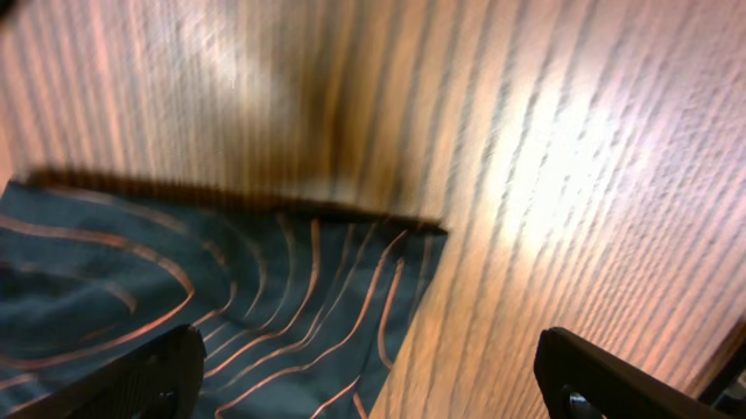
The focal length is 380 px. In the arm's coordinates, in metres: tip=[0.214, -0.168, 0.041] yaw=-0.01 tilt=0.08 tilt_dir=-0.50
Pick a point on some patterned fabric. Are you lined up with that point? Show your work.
Patterned fabric: pixel (296, 285)
Spot straight below the gripper: (360, 245)
Error right in the image ≈ -0.024 m
Error up in the image ≈ -0.017 m
Image right, in the arm's axes = (cos(yaw), sin(yaw)) = (cos(-0.01), sin(-0.01)) = (1.000, -0.010)
Image up, in the arm's axes = (-sin(yaw), cos(yaw)) = (0.010, 1.000)
Move = error right × image right + error up × image up = -0.024 × (1.000, -0.010) + (-0.017) × (0.010, 1.000) = (-0.024, -0.017) m
Target = tip + move = (0.214, -0.168) + (-0.024, -0.017) = (0.190, -0.185) m
Length of the move = √((-0.024)² + (-0.017)²) = 0.029 m
Lined up (within 0.02 m)? 0.029 ≥ 0.02, so no
